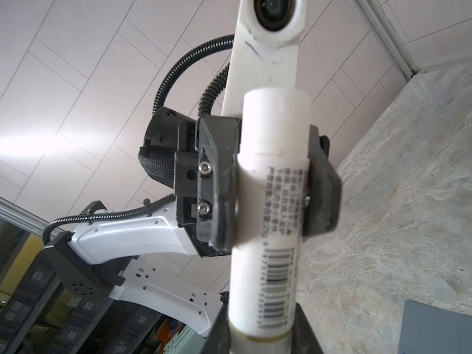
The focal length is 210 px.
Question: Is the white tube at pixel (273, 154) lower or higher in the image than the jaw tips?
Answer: higher

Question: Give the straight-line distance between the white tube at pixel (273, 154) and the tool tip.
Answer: around 69 millimetres

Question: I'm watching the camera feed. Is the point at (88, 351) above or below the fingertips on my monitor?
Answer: below

